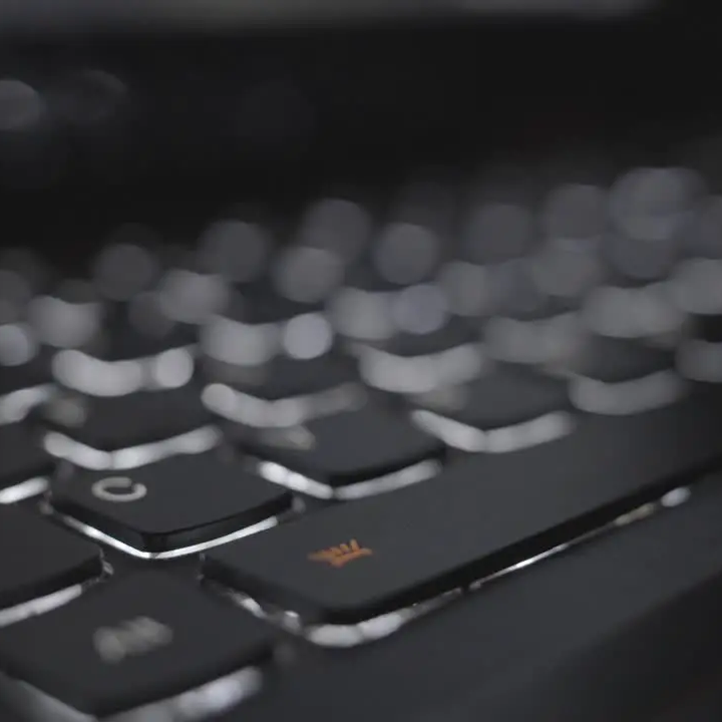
**Question:** What's the z-distance of the long keyboard key seen at [532, 496] from the camera, in millimetres?
**Answer:** That's 159 millimetres.

**Question:** is the spot at [28, 485] further away than 400 millimetres from cam
**Answer:** Nope.

**Question:** Find the depth of the key with circular symbol seen at [169, 505]. Report lengths in millimetres.
**Answer:** Somewhere near 154 millimetres.

**Question:** what's the real distance the key with circular symbol seen at [169, 505] to the long keyboard key seen at [532, 496]
Report lengths in millimetres.
**Answer:** Around 32 millimetres.

**Question:** What distance is there between the spot at [530, 601] and the spot at [670, 520], in millimetres?
**Answer:** I get 22 millimetres.

